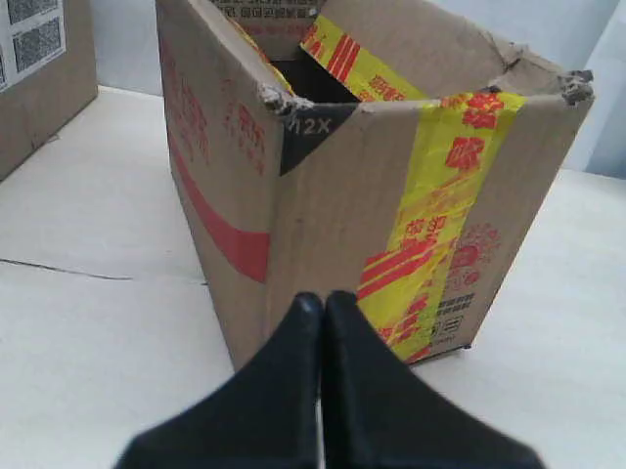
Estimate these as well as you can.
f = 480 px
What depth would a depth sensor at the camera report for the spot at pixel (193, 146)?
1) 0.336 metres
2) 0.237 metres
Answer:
1
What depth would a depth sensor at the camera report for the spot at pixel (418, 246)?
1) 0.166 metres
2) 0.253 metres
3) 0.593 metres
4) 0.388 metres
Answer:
2
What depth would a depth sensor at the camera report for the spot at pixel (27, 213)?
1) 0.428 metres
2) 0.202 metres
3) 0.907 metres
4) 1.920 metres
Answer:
1
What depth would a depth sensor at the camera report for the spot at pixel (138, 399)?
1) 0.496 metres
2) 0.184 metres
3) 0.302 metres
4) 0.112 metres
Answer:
3
